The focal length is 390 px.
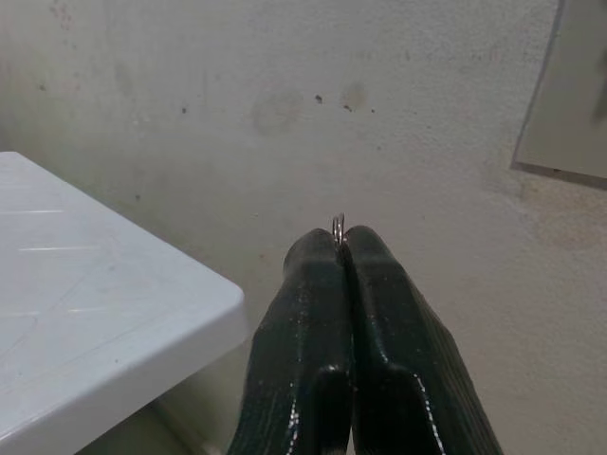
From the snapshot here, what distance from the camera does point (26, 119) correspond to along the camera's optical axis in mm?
948

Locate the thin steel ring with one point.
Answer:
(339, 227)

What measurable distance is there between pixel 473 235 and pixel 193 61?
1.251ft

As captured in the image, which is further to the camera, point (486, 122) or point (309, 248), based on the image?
point (486, 122)

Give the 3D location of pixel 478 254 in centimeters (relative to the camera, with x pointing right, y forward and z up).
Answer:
(14.3, 31.0, -2.7)

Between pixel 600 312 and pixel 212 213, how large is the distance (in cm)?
44.0

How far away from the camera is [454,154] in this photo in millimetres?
302

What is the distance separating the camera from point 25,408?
0.713 ft

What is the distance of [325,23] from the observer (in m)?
0.346

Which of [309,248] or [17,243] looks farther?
[17,243]

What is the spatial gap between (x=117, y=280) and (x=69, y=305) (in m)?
0.042

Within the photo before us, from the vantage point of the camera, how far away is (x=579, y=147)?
24.6 centimetres

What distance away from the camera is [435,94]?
0.299 m

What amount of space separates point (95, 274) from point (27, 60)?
2.550 feet

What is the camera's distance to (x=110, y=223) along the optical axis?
442 mm

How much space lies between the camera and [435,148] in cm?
31.0

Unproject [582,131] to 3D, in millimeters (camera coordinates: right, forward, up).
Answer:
(177, 242, 57)

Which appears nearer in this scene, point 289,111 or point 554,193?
point 554,193
